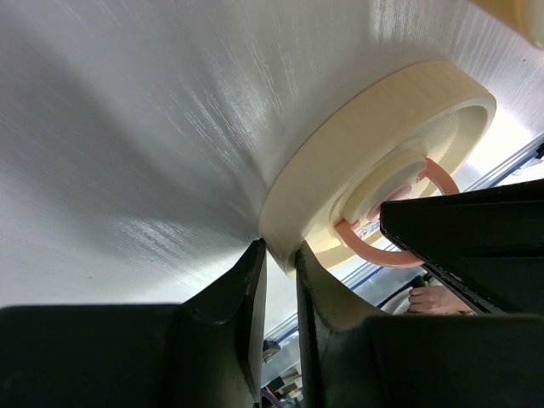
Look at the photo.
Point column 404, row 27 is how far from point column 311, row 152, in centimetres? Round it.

about 4 centimetres

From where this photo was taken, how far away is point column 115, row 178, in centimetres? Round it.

about 7 centimetres

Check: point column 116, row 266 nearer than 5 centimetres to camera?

nope

